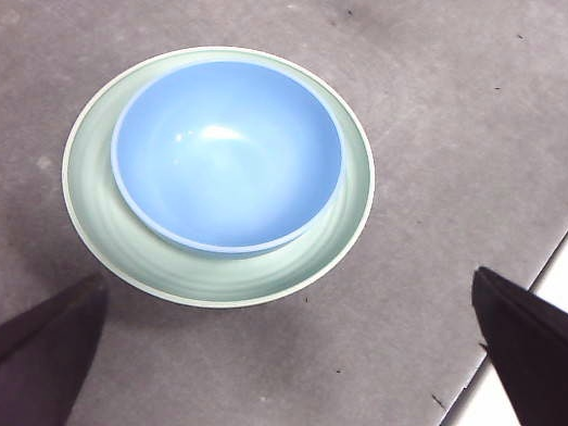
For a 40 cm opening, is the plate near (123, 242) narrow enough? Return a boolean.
True
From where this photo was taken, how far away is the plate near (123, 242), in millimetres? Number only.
256
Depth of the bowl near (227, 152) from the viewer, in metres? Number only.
0.340
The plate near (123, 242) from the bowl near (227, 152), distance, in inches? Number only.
4.2
